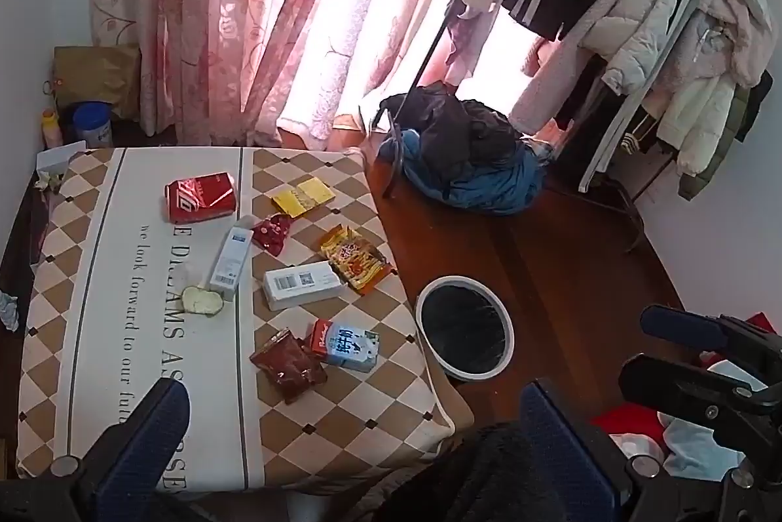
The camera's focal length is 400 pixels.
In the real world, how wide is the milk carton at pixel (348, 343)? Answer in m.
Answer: 0.054 m, roughly.
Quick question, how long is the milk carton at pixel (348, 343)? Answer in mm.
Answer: I'd say 95 mm.
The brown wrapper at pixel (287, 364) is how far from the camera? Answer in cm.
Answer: Roughly 49.1 cm from the viewpoint.
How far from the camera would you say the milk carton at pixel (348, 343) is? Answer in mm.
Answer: It's roughly 516 mm from the lens.
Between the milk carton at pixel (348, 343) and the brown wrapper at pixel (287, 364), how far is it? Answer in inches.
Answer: Just about 3.3 in.
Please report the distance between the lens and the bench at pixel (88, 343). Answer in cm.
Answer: Approximately 43.4 cm.
